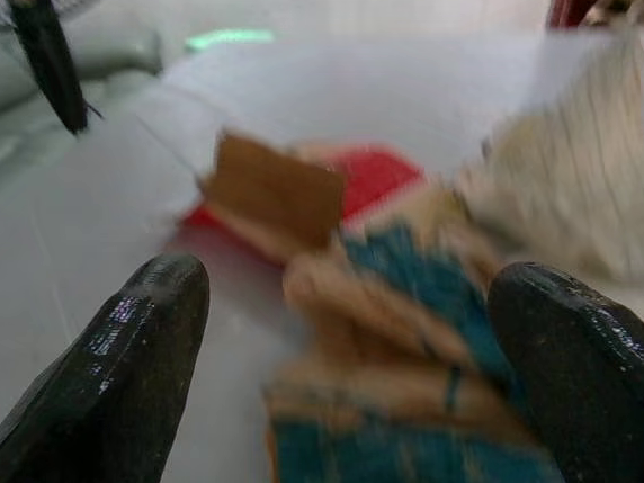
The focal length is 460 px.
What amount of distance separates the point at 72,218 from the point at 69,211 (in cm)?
1.3

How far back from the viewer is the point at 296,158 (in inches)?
9.39

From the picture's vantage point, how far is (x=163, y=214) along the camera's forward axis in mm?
288

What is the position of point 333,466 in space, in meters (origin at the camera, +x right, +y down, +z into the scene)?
(0.003, 0.065, 0.131)

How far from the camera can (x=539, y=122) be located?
0.760ft

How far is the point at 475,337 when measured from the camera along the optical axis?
148 mm

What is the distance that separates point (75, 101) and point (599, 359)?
33.87 inches

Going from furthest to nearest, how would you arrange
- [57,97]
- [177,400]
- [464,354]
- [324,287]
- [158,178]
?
1. [57,97]
2. [158,178]
3. [324,287]
4. [464,354]
5. [177,400]

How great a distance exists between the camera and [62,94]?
733 millimetres

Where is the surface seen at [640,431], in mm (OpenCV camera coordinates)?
(42, 25, 61)

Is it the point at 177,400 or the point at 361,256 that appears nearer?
the point at 177,400

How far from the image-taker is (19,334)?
0.680ft

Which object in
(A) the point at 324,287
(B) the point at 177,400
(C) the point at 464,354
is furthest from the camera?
(A) the point at 324,287

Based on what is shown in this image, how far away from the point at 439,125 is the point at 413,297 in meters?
0.269

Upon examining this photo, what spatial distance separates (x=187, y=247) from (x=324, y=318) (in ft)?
0.401

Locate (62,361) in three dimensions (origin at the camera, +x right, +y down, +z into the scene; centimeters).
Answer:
(-3.6, 1.7, 6.3)

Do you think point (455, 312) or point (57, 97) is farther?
point (57, 97)

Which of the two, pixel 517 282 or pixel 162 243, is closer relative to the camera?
pixel 517 282

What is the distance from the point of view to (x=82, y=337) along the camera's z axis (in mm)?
67

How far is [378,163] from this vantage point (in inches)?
11.21

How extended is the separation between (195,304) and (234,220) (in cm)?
14.9

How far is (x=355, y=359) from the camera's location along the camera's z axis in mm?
161

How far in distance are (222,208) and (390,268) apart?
0.421 ft
